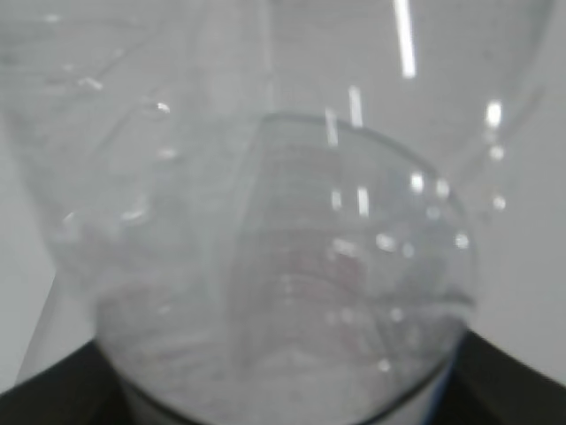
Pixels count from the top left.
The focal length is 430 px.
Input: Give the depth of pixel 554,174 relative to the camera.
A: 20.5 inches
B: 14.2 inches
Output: B
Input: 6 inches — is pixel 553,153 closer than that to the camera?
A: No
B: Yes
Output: A
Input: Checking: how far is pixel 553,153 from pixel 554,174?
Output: 0.8 inches.
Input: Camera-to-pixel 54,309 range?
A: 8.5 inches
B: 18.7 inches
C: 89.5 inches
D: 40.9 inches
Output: B
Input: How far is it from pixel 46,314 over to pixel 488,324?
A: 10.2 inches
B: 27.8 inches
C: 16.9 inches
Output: C
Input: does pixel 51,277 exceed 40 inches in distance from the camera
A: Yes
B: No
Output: B
